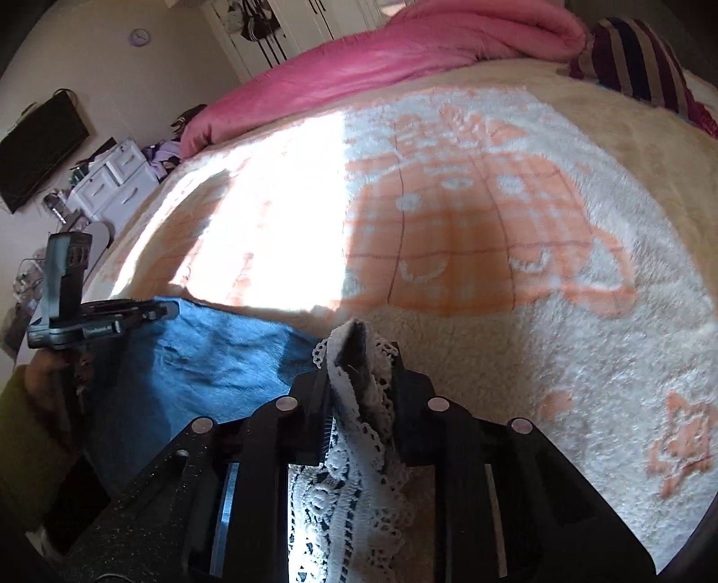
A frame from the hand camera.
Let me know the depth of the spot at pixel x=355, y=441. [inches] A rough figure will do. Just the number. 3
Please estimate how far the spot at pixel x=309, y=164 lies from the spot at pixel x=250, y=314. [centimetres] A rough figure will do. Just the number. 24
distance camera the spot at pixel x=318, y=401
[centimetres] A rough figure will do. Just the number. 8
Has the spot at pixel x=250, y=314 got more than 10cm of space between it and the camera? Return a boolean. True
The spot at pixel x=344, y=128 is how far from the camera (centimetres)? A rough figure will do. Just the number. 41
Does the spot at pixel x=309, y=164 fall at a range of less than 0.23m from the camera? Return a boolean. False
